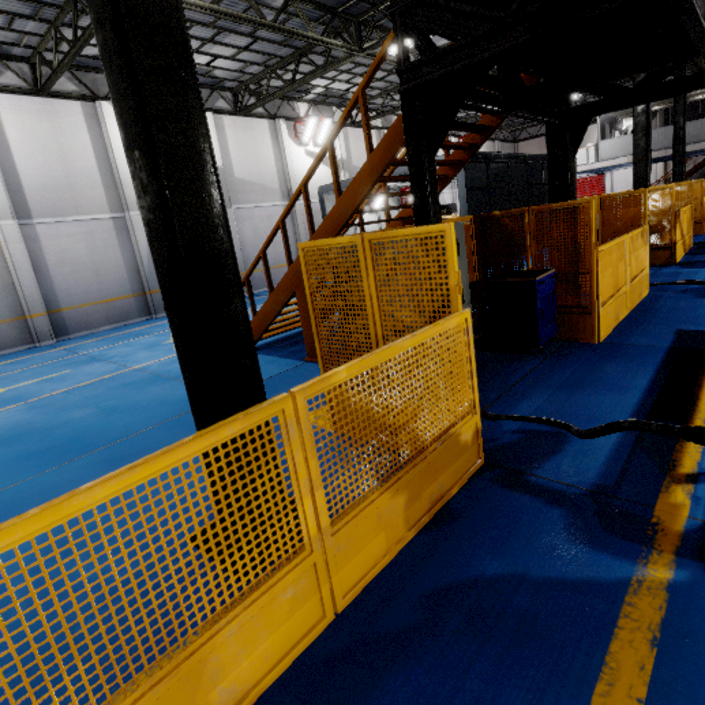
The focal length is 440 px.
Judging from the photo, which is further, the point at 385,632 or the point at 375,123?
the point at 375,123

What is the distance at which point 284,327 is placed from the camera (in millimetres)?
10854

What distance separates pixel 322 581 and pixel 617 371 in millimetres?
4847

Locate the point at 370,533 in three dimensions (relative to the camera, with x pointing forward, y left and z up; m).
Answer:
(3.03, -0.13, -1.22)

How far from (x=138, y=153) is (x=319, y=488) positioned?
240cm

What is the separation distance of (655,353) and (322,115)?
73.0ft

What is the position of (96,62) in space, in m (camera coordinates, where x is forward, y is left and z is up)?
(15.16, 8.91, 10.17)

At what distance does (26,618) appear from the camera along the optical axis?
3283mm

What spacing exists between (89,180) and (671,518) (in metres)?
18.8

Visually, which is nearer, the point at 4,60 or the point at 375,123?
the point at 4,60

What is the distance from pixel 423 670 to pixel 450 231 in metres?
2.94

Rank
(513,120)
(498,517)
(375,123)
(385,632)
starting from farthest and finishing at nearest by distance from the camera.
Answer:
(513,120), (375,123), (498,517), (385,632)

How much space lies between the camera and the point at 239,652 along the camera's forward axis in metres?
2.34

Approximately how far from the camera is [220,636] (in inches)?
87.5

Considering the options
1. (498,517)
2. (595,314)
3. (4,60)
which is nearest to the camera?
(498,517)

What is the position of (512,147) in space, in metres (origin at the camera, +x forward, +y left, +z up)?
(39.64, -15.13, 19.41)

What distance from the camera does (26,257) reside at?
14.6 m

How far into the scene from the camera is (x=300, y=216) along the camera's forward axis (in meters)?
22.4

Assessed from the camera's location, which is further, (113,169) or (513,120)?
(513,120)

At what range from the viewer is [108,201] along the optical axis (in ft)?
53.5

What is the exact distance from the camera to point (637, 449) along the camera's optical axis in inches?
155

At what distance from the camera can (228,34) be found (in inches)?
565

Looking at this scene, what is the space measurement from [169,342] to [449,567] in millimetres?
11028
